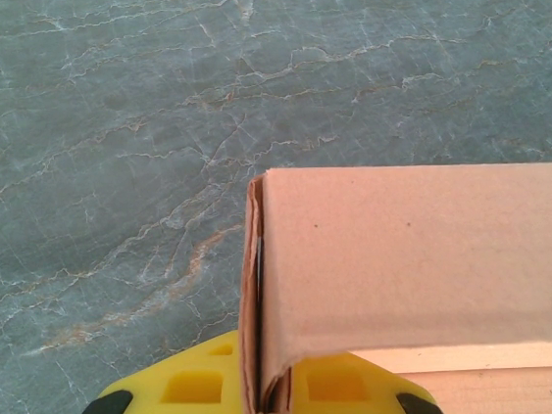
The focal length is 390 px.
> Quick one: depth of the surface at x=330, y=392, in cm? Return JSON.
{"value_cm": 7.1}
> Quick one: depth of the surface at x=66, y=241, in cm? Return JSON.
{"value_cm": 21.4}
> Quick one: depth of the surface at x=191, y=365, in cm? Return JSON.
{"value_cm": 7.2}
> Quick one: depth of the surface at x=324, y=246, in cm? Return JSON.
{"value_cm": 5.9}
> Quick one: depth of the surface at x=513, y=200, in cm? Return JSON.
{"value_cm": 6.6}
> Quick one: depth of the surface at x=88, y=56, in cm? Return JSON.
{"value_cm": 25.6}
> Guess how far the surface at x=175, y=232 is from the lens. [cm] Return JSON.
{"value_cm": 23.1}
